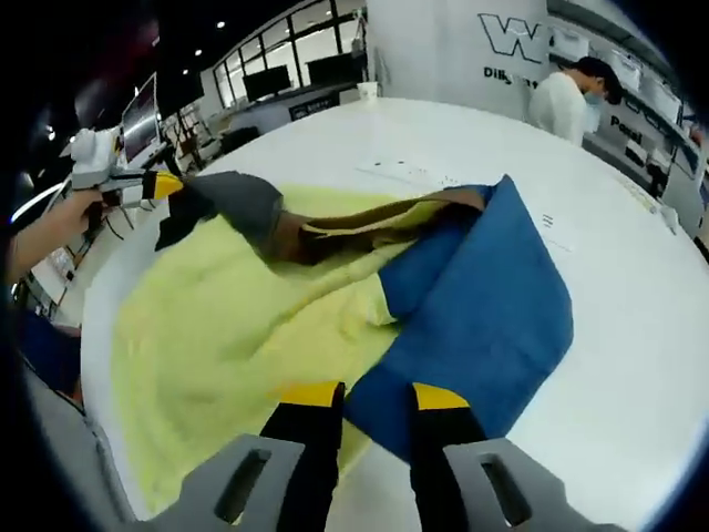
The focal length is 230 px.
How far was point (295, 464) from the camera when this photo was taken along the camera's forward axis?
1.81 inches

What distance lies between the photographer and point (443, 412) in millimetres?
74

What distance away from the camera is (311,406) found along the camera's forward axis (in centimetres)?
7.9

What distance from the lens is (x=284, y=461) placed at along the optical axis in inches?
1.82

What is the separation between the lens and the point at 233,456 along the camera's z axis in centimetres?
4.5

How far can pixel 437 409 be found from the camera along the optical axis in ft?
0.249

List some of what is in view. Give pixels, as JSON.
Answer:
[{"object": "blue panel", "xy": [476, 310]}]

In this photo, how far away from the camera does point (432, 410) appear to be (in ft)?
0.248

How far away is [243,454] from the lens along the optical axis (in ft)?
0.149
